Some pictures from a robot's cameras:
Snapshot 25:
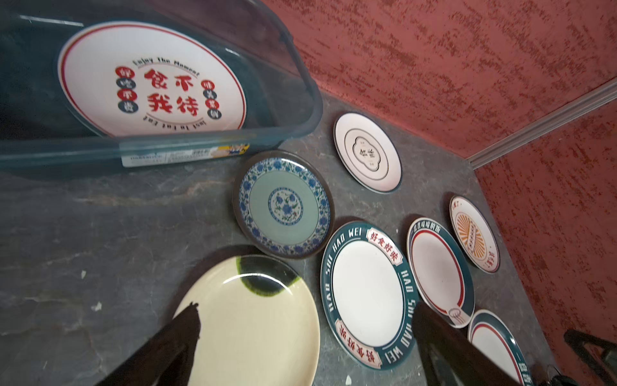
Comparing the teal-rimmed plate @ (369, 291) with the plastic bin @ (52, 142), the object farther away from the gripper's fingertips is the teal-rimmed plate.
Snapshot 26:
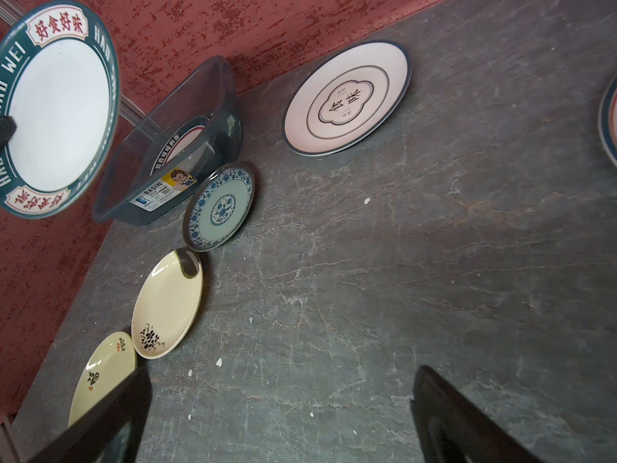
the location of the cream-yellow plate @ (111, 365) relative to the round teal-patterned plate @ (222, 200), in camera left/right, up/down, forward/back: 17 cm left, 25 cm down and 2 cm back
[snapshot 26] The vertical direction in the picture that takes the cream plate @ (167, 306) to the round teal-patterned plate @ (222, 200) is up.
